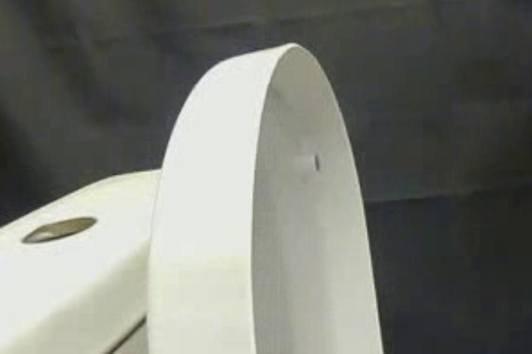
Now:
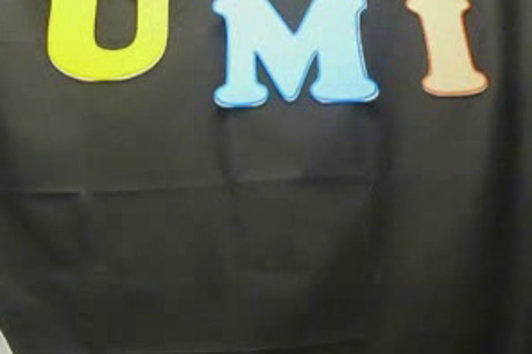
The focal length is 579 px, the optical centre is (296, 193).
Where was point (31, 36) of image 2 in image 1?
out of view
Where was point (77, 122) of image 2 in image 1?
out of view
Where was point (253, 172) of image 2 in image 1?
out of view
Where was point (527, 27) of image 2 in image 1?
out of view
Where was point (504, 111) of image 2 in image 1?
out of view
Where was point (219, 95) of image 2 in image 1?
out of view
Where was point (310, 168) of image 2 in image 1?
out of view
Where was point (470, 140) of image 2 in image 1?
out of view
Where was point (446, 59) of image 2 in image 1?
out of view
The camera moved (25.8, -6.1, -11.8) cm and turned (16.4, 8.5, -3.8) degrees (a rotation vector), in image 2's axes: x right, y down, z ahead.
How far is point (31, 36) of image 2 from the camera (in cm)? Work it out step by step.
Same point in image 1: out of view, so can't triangulate
Depth by eye ≈ 118.7 cm
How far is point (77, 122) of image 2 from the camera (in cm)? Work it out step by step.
Same point in image 1: out of view, so can't triangulate
Depth by eye ≈ 118.5 cm
